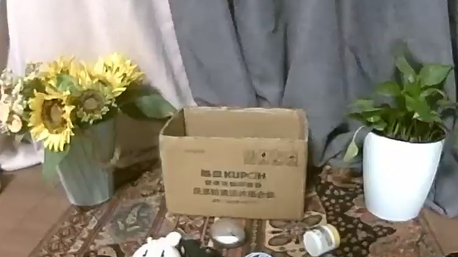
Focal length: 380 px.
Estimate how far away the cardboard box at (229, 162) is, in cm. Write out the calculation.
Actual size ≈ 22.5 cm
Edge pixels: (161, 161), (306, 164)
Size in pixels = √((306 - 161)² + (164 - 161)²) = 145 px
Depth = focal length · actual size / size in pixels = 380 · 22.5 / 145 = 59.0 cm
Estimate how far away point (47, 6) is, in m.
0.602
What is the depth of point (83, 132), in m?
0.552
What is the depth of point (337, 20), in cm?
61.3
